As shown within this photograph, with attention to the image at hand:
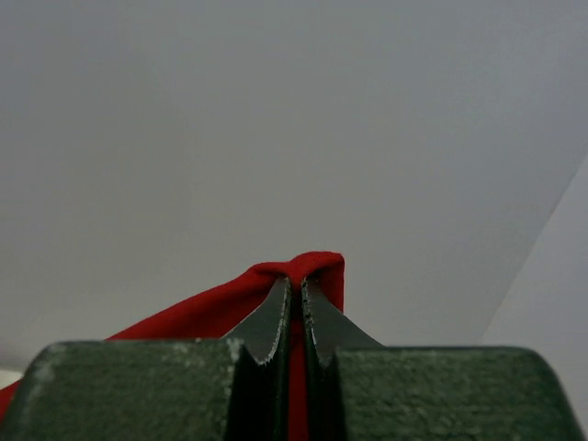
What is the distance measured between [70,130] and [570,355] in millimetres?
680

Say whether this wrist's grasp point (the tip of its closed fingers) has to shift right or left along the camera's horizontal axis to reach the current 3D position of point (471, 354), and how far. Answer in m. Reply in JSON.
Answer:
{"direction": "right", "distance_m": 0.017}

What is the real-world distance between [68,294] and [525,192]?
0.740 metres

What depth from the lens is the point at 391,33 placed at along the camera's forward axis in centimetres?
38.3

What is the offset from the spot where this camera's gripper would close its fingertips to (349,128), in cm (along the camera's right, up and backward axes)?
(6.0, 13.8, -29.2)

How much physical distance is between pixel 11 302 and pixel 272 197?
539 mm

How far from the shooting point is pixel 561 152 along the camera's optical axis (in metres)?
0.446

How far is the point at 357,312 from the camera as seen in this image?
0.601 meters

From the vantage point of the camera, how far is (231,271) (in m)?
0.574

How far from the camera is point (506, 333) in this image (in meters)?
0.548

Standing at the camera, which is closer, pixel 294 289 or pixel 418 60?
pixel 294 289

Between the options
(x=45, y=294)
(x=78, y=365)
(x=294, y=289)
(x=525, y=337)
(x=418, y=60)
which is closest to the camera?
(x=78, y=365)

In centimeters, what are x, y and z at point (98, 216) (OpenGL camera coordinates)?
(-30.3, 1.5, -53.7)

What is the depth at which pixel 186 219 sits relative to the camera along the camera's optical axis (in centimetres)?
53.0

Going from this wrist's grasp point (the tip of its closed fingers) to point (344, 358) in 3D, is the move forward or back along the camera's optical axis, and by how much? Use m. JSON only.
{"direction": "back", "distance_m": 0.114}

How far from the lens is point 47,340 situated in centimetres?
69.3

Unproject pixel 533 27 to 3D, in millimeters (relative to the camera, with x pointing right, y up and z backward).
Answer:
(244, 209, -375)

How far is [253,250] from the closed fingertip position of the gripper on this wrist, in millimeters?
409

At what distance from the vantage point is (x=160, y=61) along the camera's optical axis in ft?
1.327

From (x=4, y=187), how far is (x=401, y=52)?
1.892 ft

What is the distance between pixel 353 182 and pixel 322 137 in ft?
0.244

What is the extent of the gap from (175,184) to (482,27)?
0.414m

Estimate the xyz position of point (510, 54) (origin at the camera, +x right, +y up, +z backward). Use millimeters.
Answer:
(228, 188, -390)

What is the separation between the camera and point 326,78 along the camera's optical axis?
0.410 metres

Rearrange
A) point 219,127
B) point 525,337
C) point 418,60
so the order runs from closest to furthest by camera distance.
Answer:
point 418,60, point 219,127, point 525,337

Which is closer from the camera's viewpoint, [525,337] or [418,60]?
[418,60]
